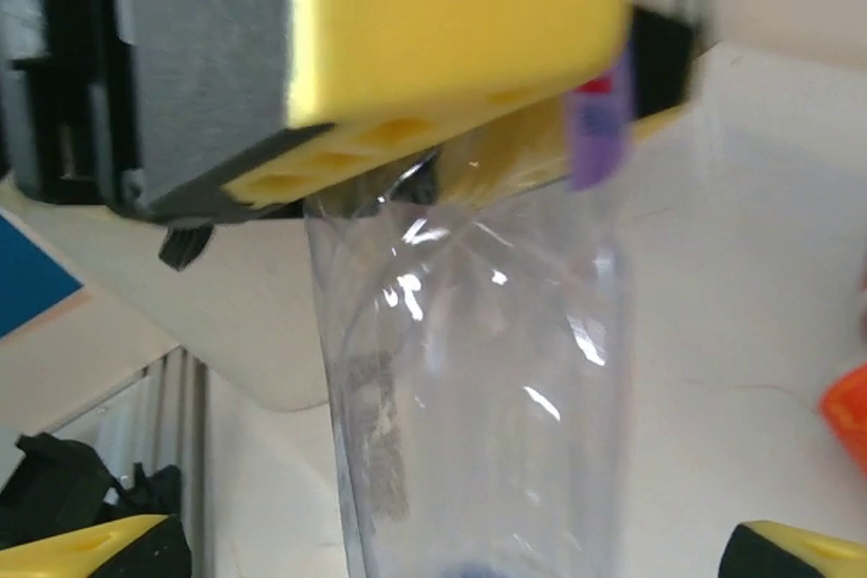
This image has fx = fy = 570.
Prompt: Is the target, the orange label, left or right of where the fingers are?
Response: right

